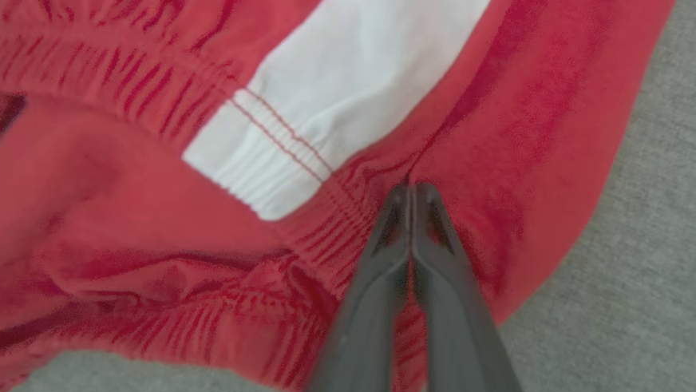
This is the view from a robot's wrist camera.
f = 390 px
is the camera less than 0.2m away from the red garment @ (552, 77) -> yes
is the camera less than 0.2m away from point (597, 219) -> yes
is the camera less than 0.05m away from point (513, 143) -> no
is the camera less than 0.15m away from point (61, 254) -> yes
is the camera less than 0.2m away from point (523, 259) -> yes
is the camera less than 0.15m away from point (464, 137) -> yes
